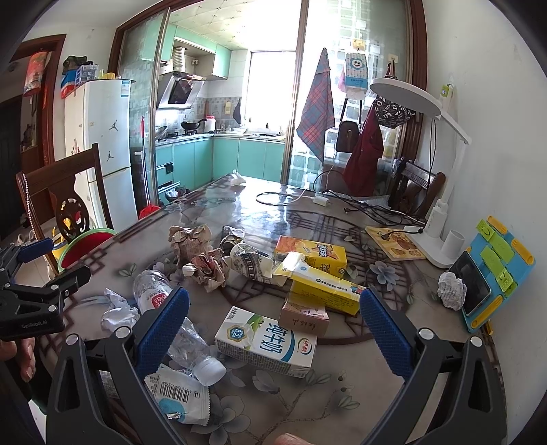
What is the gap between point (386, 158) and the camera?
1108 mm

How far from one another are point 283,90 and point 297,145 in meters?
2.149

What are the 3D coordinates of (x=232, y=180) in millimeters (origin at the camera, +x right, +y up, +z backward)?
(-155, 188, -762)

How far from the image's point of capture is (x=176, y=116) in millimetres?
2520

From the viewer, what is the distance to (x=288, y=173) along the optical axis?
1334mm

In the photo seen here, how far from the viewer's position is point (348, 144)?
3.498ft

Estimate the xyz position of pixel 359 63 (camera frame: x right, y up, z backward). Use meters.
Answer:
(0.463, 0.907, -0.801)

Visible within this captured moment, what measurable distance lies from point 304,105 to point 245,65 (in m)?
2.583

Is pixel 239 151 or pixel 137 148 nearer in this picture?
pixel 137 148

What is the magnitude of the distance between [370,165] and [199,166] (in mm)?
2321

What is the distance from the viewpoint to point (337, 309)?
0.285 m

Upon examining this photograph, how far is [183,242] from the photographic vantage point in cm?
34.1

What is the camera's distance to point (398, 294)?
340 mm

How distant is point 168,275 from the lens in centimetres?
33.0

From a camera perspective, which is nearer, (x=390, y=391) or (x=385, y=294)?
(x=390, y=391)

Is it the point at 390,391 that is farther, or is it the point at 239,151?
the point at 239,151

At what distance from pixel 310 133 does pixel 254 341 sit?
1.151 metres
